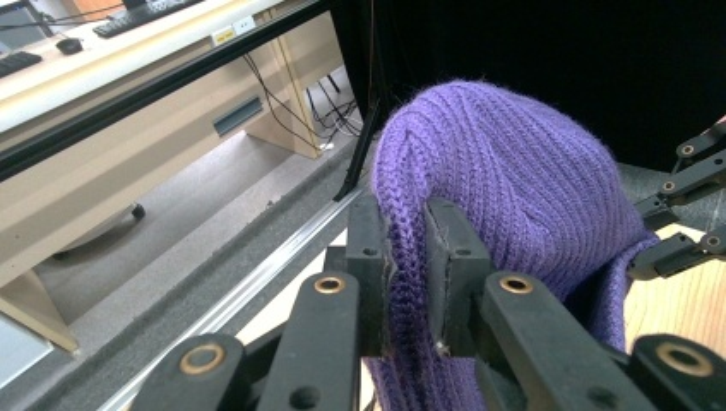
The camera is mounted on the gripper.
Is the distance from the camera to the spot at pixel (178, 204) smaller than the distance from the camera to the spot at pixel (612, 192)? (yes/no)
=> no
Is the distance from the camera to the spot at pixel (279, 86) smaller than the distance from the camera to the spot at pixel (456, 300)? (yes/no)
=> no
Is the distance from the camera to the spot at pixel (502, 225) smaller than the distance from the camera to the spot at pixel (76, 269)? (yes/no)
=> yes
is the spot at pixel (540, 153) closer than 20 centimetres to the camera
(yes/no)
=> yes
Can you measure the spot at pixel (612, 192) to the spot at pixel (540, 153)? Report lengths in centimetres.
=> 4.7
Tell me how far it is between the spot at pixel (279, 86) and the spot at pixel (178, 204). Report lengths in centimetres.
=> 70.5
